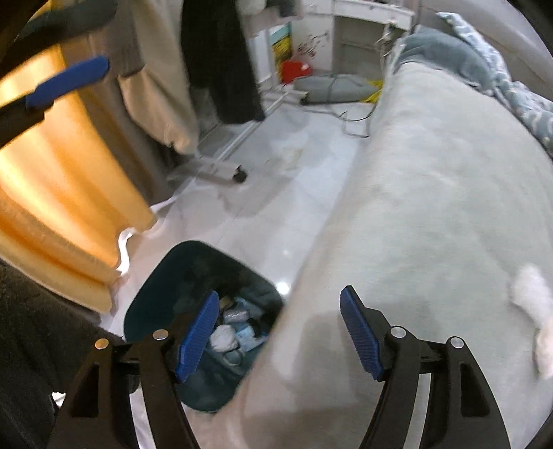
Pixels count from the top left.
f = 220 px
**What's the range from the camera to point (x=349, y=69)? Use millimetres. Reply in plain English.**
From the viewpoint of this photo, point (x=349, y=69) is 1300 millimetres away.

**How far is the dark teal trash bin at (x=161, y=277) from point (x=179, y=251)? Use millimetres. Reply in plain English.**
A string stretched from the dark teal trash bin at (x=161, y=277) to point (x=179, y=251) would measure 56 millimetres.

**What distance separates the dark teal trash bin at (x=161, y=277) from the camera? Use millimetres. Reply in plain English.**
Measured from the camera, the dark teal trash bin at (x=161, y=277) is 324 millimetres away.

